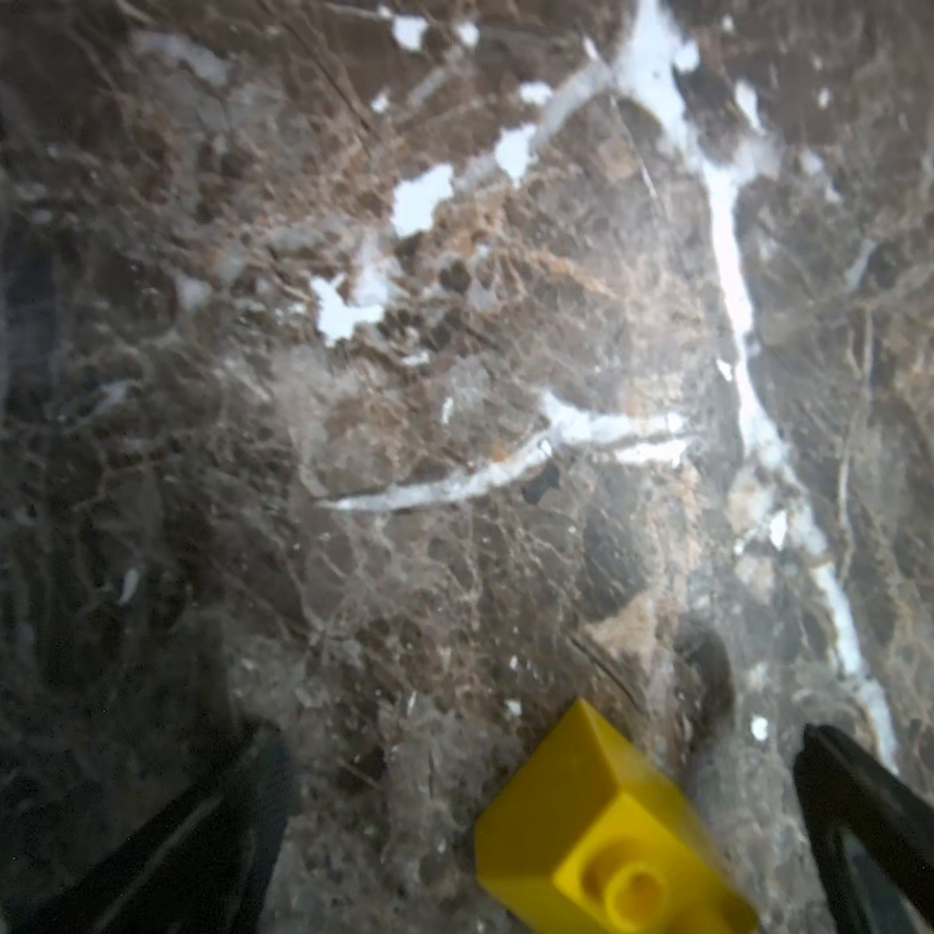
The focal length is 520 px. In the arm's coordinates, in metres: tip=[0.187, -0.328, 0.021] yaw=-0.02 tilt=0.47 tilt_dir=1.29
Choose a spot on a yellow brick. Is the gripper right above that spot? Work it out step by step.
Yellow brick: at (601, 834)
Going straight down, the gripper lands at: (534, 744)
Gap right in the picture: about 0.007 m
Gap up in the picture: about -0.002 m
Picture right, in the arm's axes = (cos(yaw), sin(yaw)) = (cos(-0.02), sin(-0.02)) = (1.000, -0.020)
Picture up, in the arm's axes = (-sin(yaw), cos(yaw)) = (0.020, 1.000)
Move = gap right * picture right + gap up * picture up = 0.007 * (1.000, -0.020) + (-0.002) * (0.020, 1.000) = (0.007, -0.002) m
New position = tip + move = (0.187, -0.328) + (0.007, -0.002) = (0.194, -0.330) m
Distance to move = sqrt(0.007^2 + (-0.002)^2) = 0.007 m
Lined up (within 0.02 m)? 0.007 < 0.02, so yes
